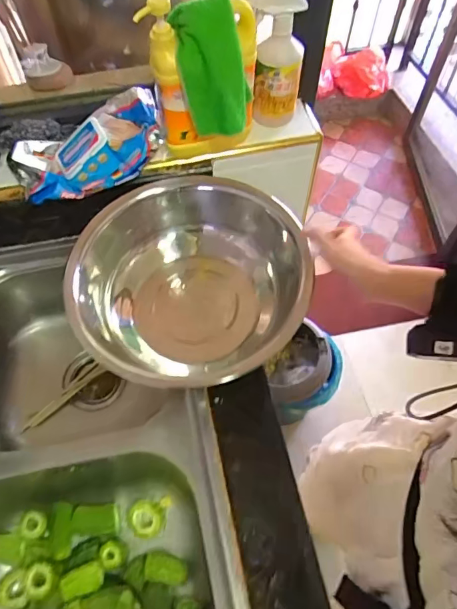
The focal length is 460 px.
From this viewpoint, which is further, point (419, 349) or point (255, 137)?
point (255, 137)

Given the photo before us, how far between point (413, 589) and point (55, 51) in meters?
1.15

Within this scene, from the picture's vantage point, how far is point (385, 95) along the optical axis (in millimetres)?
2225

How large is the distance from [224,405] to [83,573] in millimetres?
290

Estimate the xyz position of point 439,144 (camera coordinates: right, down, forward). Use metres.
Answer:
(0.946, -0.720, 2.033)

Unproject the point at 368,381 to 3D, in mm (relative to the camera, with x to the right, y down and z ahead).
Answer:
(466, 252, 1578)

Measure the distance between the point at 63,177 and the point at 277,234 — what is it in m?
0.35

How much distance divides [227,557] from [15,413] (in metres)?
0.49

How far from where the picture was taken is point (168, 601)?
646 mm

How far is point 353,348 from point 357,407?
192 millimetres

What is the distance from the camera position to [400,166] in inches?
83.31

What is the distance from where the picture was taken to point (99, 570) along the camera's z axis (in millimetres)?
637

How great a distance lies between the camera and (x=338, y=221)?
1.88 meters

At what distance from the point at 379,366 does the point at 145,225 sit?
1133 mm

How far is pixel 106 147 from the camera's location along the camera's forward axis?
69.6 cm

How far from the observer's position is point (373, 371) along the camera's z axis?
61.96 inches

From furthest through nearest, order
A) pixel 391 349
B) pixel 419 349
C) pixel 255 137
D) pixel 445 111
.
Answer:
pixel 445 111 → pixel 391 349 → pixel 255 137 → pixel 419 349

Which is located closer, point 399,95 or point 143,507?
point 143,507

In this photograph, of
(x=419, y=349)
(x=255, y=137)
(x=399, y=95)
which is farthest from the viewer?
(x=399, y=95)

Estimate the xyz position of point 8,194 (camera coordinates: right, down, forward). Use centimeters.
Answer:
(-35.7, -17.9, 71.0)

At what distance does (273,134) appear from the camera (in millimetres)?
786

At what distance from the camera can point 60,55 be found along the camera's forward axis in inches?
38.68

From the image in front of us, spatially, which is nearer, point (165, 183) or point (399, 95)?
point (165, 183)
